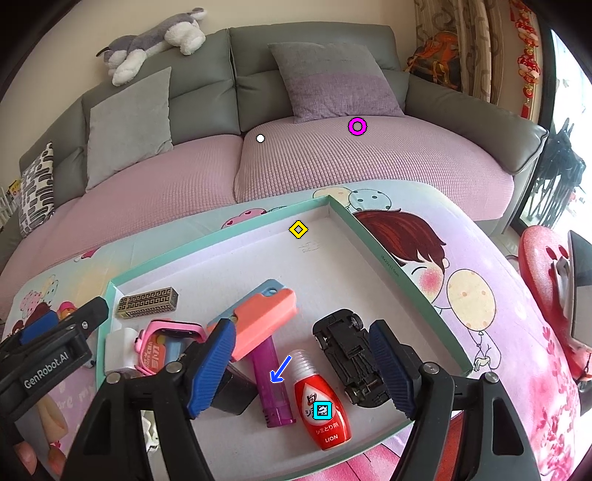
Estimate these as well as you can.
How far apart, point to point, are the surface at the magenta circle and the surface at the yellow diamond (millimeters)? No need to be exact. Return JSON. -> {"value_mm": 453}
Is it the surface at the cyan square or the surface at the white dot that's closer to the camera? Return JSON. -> {"value": "surface at the cyan square"}
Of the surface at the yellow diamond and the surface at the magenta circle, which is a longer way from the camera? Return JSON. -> {"value": "surface at the magenta circle"}
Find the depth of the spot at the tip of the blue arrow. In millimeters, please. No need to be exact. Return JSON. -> {"value_mm": 145}
